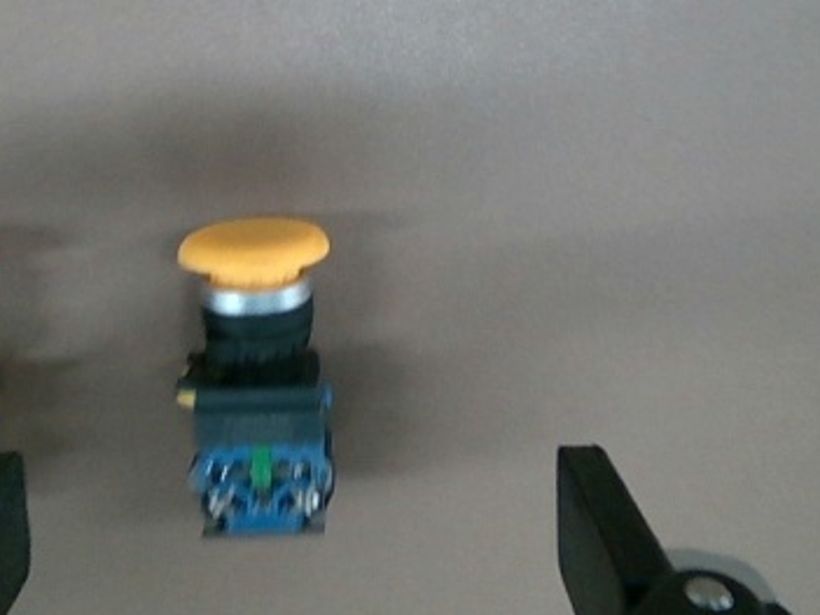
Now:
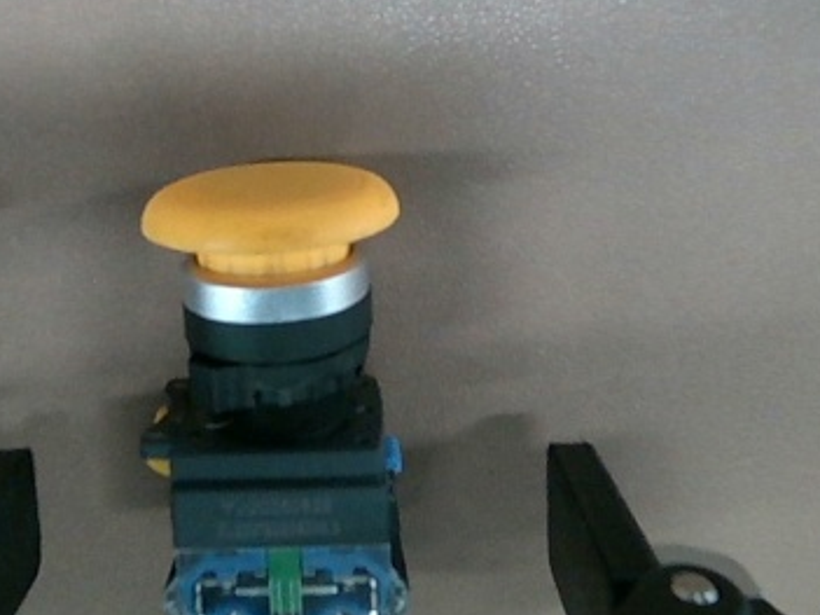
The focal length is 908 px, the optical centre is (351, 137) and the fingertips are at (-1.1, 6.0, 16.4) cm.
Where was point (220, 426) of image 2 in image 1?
[223, 375]
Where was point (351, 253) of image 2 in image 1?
[301, 273]
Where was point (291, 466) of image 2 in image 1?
[265, 398]
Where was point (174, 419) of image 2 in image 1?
[194, 373]
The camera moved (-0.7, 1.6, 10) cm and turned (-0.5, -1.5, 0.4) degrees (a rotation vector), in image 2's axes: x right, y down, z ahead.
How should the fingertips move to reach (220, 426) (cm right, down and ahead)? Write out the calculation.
Match in image 1: (223, 375)
Lens distortion: small
Without the rotation = (223, 375) rotated by (0.5, 1.5, -0.4) degrees = (249, 367)
Disparity in y = 367 - 426 = -59 px
Pixels from centre = 367 - 137 = 230 px
Depth = (focal length × move down - pixels from centre × move ahead) / disparity = (908 × 1.6 - 230 × 10) / (-59) = (1452.8 - 2300) / (-59) = -847.2 / (-59) = 14.4 cm
Right of the camera = (x - centre x) × depth / focal length = (220 - 351) × 14.4 / 908 = -2.1 cm
Down from the camera = (y - centre y) × depth / focal length = (426 - 137) × 14.4 / 908 = 4.6 cm
Offset = (right, down, depth) - fingertips = (-2.1, 4.6, 14.4) - (-1.1, 6.0, 16.4) = (-1.0, -1.4, -2.0) cm
Would the fingertips close on that exact spot? maybe
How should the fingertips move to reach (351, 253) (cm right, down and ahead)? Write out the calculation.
Match in image 1: (301, 273)
Lens distortion: small
Without the rotation = (301, 273) rotated by (0.5, 1.5, -0.4) degrees = (326, 265)
Disparity in x = 326 - 351 = -25 px
Pixels from centre = 326 - 351 = -25 px
Depth = (focal length × move right - pixels from centre × move ahead) / disparity = (908 × (-0.7) - (-25) × 10) / (-25) = (-635.6 - (-250)) / (-25) = -385.6 / (-25) = 15.4 cm
Right of the camera = (x - centre x) × depth / focal length = (351 - 351) × 15.4 / 908 = 0.0 cm
Down from the camera = (y - centre y) × depth / focal length = (253 - 137) × 15.4 / 908 = 2.0 cm
Offset = (right, down, depth) - fingertips = (0.0, 2.0, 15.4) - (-1.1, 6.0, 16.4) = (1.1, -4.0, -1.0) cm
Would the fingertips close on that exact spot? no
